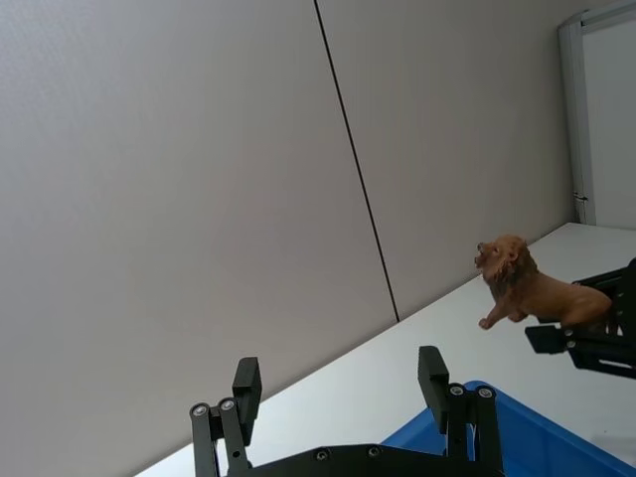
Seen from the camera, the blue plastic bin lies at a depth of 312 mm.
